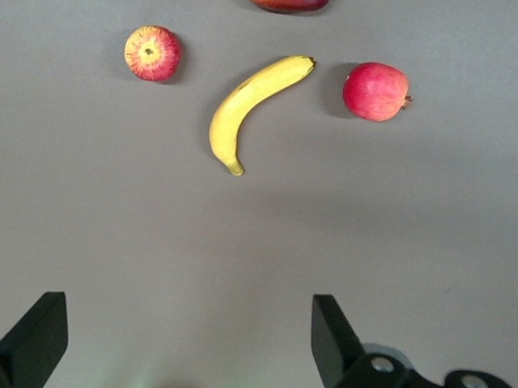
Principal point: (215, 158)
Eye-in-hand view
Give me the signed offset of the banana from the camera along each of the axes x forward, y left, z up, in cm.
(54.7, -9.8, 11.5)
